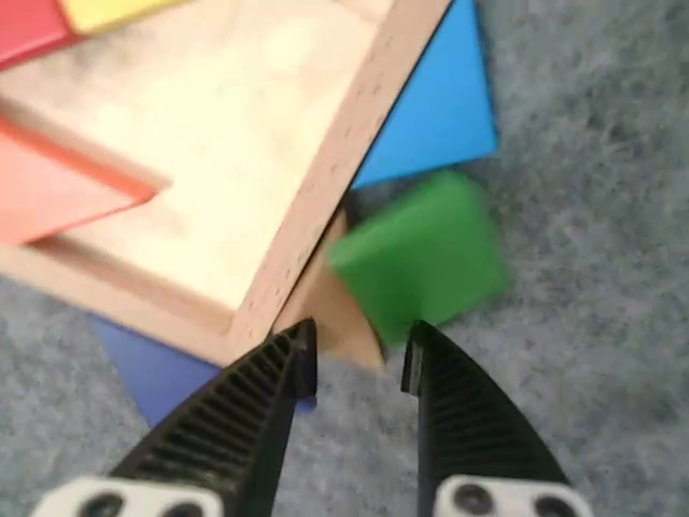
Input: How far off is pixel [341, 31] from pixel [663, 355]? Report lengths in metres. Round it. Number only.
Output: 0.13
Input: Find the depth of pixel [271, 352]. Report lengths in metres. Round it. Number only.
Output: 0.11
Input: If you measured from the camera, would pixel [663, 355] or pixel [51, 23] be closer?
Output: pixel [51, 23]
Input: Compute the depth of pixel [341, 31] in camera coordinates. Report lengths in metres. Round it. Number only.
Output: 0.10
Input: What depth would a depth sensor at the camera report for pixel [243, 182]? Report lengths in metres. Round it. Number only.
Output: 0.12
